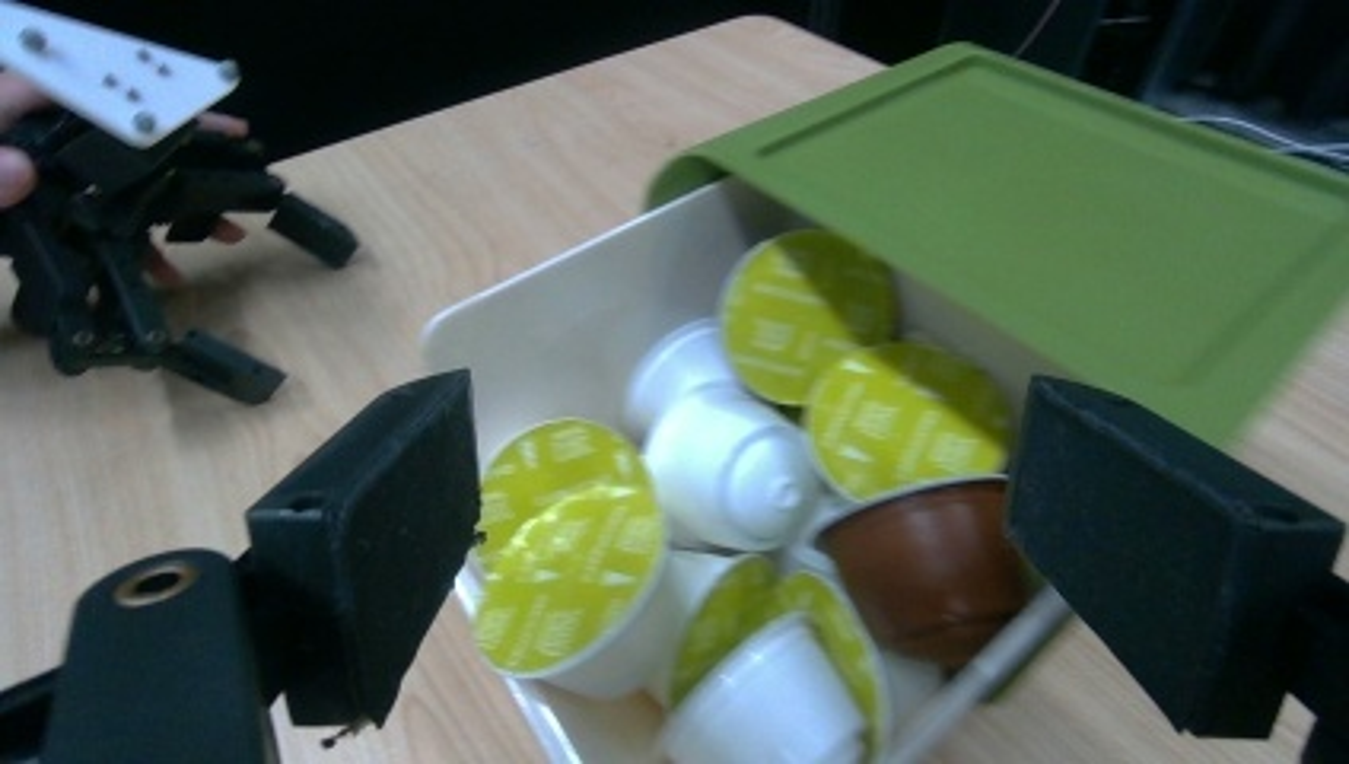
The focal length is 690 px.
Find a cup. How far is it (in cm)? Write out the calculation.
Location: (723, 453)
Opposite edges: (704, 393), (759, 549)
Apparent size = sqrt((759 - 704)**2 + (549 - 393)**2) = 165 px
Physical size ~ 4.7 cm
Distance = focal length * physical size / apparent size = 690 * 4.7 / 165 = 19.7 cm
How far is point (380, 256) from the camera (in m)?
0.379
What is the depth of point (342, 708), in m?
0.065
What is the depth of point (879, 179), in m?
0.188
